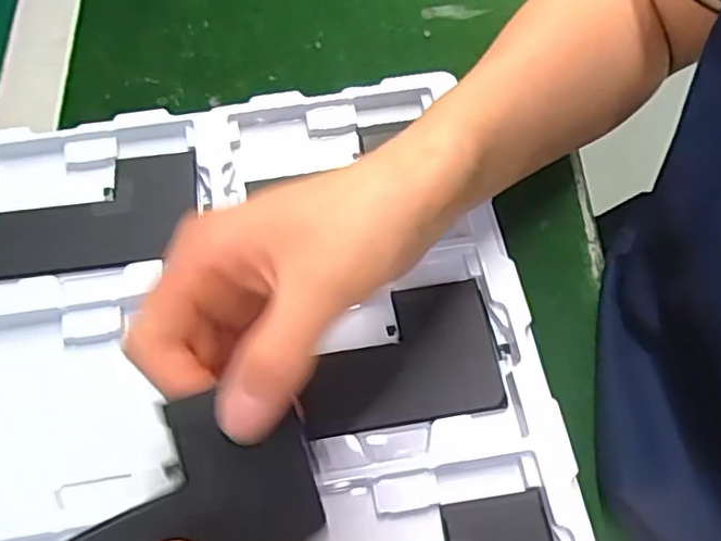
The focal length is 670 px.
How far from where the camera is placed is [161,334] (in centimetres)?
21.8

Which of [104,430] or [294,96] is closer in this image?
[104,430]

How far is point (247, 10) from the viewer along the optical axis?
42.8cm

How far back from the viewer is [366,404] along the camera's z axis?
0.304 meters

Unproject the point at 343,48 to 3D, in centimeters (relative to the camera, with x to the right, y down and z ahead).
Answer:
(-1.0, -13.7, 41.2)

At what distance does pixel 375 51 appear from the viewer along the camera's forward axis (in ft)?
1.344

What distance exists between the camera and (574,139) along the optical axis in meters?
0.341

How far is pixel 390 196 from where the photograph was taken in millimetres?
232

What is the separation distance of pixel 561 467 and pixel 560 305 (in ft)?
0.280

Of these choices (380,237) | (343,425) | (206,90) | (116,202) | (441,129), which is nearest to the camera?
(380,237)

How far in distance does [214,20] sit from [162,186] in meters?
0.135

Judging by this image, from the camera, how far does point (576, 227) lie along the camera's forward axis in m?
0.359

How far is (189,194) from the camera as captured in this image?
1.154 feet

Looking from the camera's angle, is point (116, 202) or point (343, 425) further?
point (116, 202)

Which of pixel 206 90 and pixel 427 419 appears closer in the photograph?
pixel 427 419

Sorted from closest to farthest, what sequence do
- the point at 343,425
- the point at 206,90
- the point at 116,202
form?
the point at 343,425 → the point at 116,202 → the point at 206,90

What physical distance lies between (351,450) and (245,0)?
29.6cm

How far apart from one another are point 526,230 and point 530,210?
12 mm

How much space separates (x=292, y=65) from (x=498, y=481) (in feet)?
0.872

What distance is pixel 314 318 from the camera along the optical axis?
0.698 ft

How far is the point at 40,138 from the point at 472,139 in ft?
0.790

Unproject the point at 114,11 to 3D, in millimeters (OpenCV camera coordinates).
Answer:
(-158, -166, 422)

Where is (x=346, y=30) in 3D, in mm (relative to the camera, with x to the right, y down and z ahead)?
(-9, -151, 421)
